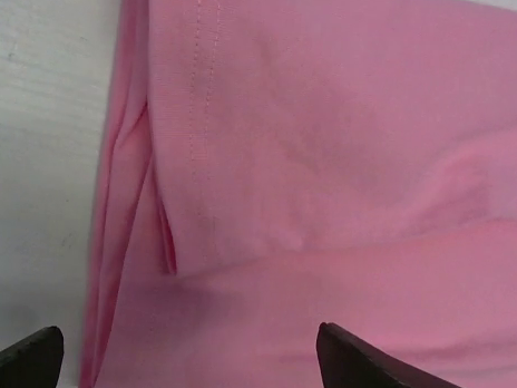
fingertips to the pink cloth at pixel 339,155 under 0.2 meters?
yes
